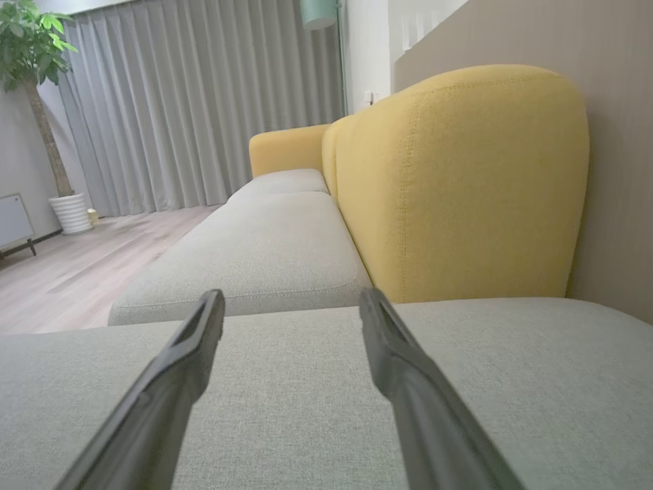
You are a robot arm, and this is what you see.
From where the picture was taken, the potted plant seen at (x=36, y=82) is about 2.74 meters away.
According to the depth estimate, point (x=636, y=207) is 0.50 meters from the camera.
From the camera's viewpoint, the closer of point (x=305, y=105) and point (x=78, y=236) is point (x=78, y=236).
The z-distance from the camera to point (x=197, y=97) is 3.48 meters.
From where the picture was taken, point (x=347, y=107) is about 3.37 meters away.
